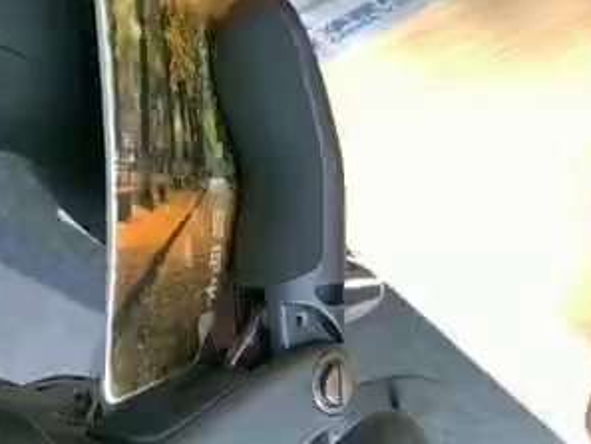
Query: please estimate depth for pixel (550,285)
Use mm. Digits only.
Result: 327
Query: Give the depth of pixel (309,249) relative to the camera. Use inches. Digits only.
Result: 5.0
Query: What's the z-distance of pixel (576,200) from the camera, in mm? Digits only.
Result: 283
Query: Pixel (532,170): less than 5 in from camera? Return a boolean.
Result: False
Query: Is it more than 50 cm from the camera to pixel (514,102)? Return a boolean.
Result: False
